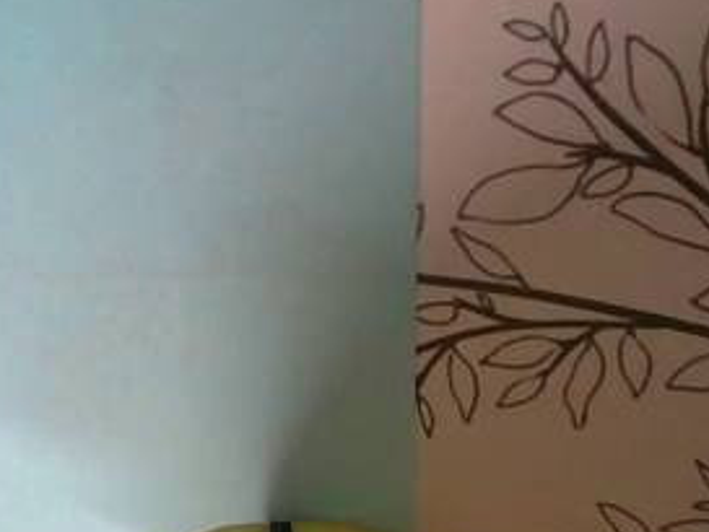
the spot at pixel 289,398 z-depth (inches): 3.4
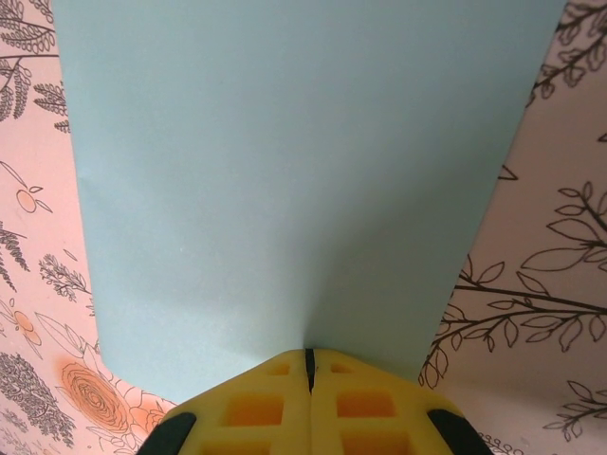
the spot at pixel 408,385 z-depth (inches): 2.8
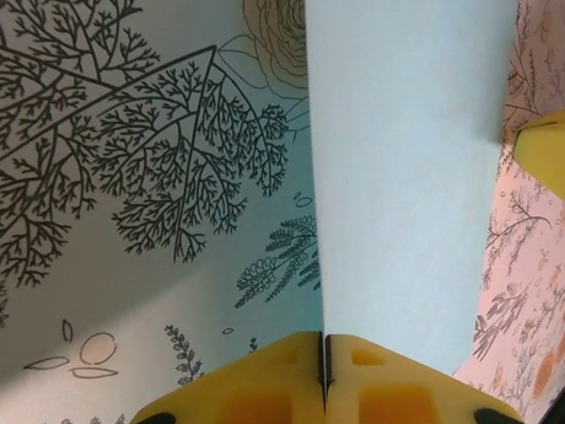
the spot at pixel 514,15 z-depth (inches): 7.5
